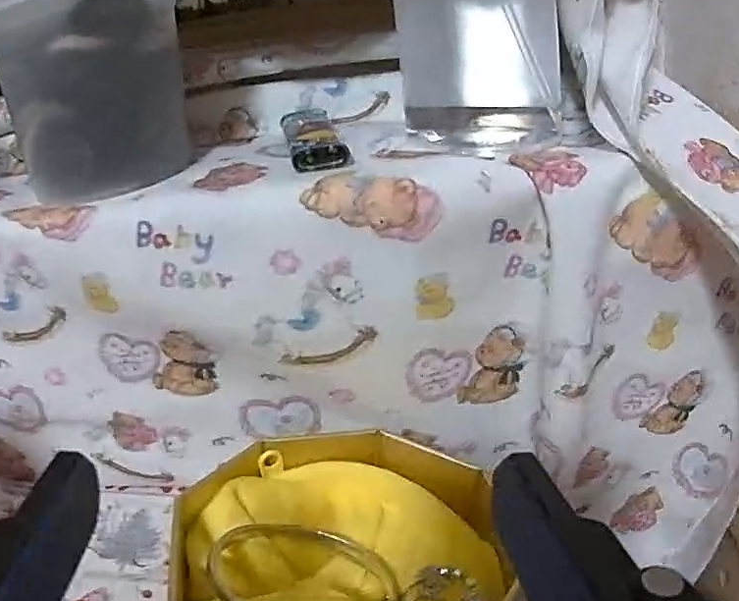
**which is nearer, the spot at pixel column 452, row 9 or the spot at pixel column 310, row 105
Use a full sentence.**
Weighing the spot at pixel column 452, row 9 against the spot at pixel column 310, row 105 for camera distance, the nearer is the spot at pixel column 452, row 9.

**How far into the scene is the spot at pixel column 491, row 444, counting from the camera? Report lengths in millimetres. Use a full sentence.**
The distance between the lens and the spot at pixel column 491, row 444 is 262 mm.

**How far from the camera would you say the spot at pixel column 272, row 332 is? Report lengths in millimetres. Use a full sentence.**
Along the camera's viewing axis, the spot at pixel column 272, row 332 is 225 mm out.

